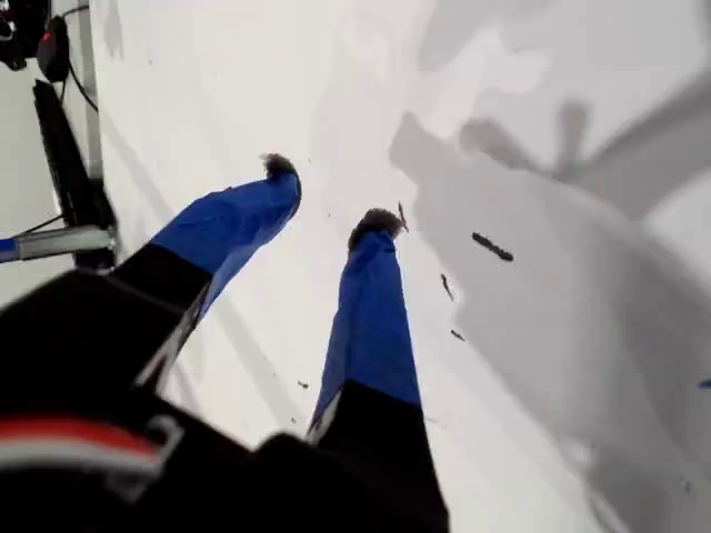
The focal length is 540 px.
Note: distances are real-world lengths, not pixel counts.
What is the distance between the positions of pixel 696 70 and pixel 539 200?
0.133 ft

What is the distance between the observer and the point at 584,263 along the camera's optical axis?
12.6cm

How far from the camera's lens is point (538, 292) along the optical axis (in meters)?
0.14

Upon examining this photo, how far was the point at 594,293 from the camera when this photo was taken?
126mm

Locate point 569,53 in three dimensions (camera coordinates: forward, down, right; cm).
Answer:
(11.7, -4.6, 4.6)

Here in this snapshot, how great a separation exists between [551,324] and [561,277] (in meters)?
0.01

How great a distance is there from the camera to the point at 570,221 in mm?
126

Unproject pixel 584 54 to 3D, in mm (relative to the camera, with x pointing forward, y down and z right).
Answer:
(115, -44, 49)

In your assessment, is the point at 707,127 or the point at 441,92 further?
the point at 441,92

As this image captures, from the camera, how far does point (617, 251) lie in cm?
12.0

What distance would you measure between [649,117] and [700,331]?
44 millimetres

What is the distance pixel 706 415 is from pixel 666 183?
0.05 m

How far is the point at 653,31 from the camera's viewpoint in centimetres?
10.4

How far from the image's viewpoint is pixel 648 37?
105 millimetres

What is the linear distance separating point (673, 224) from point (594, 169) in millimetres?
19

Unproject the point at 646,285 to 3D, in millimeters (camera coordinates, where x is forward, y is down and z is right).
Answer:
(117, 4, 63)

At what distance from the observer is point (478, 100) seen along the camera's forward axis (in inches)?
5.39

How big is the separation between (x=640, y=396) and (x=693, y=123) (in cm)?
6.0

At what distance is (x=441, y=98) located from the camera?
14.5 cm
